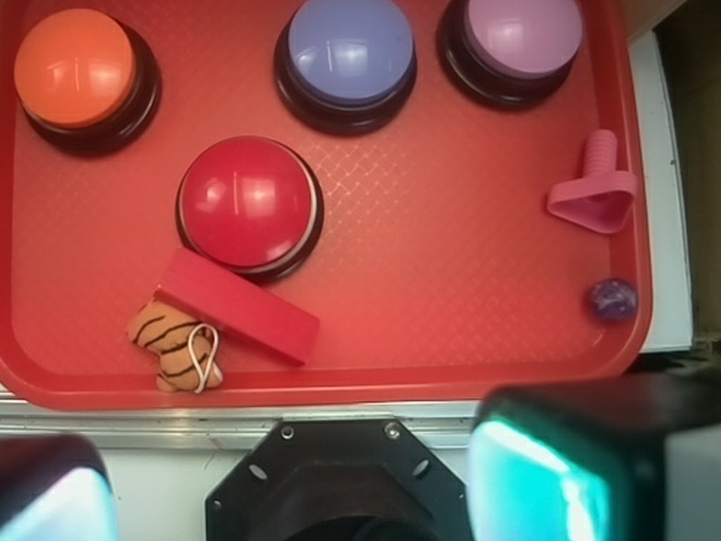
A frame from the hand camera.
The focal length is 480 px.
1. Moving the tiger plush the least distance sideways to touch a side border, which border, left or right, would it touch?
left
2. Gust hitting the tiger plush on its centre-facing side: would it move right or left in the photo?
left
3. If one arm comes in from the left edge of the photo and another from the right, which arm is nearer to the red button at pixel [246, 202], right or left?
left
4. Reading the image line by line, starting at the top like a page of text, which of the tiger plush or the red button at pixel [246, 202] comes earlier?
the red button
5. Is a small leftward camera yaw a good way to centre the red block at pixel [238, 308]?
yes
